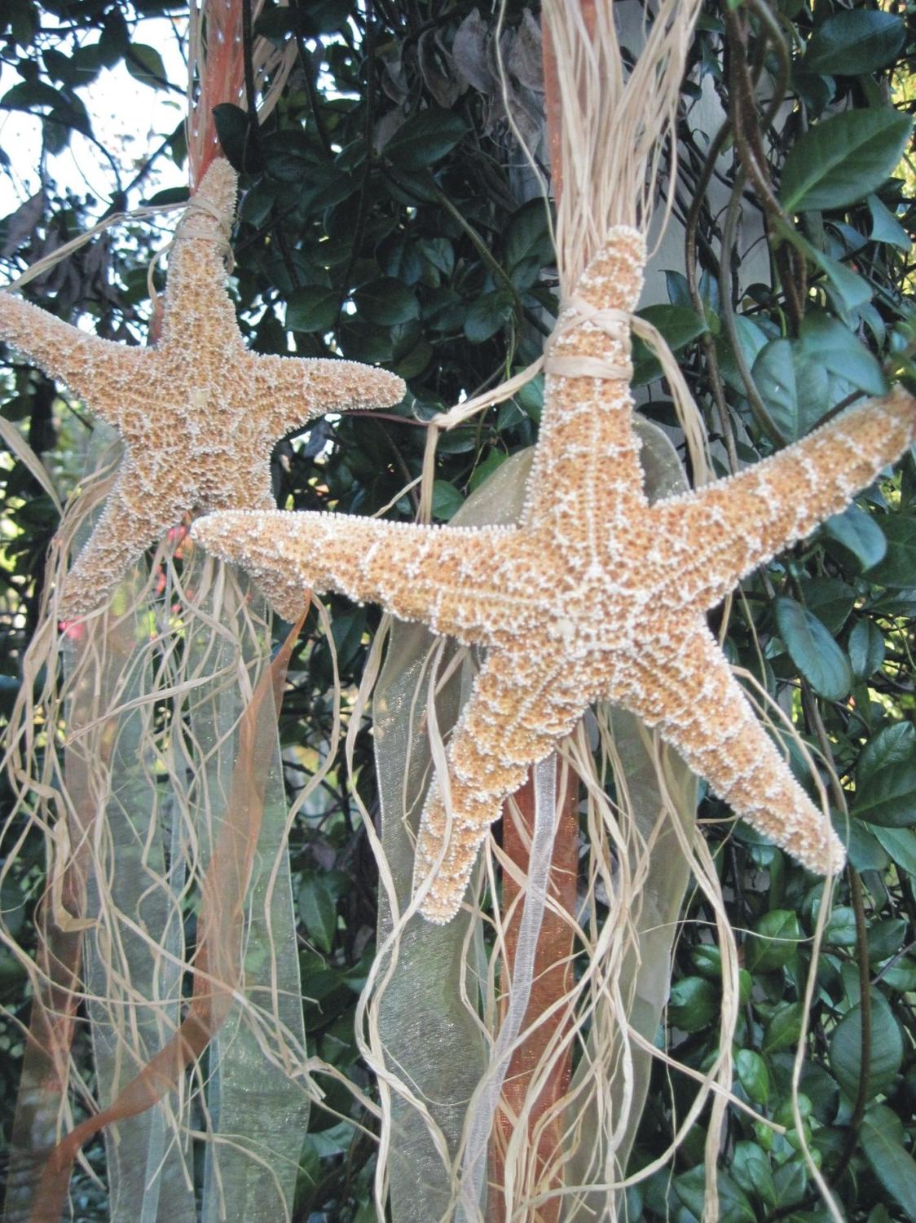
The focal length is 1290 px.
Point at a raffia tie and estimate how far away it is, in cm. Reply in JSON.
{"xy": [596, 322], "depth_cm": 34.4}
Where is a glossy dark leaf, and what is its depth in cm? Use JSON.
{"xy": [843, 159], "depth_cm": 34.9}
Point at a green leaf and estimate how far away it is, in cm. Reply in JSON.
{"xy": [877, 1048], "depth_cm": 41.8}
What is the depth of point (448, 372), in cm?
50.4
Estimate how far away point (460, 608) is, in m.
0.36
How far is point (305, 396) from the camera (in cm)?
41.2
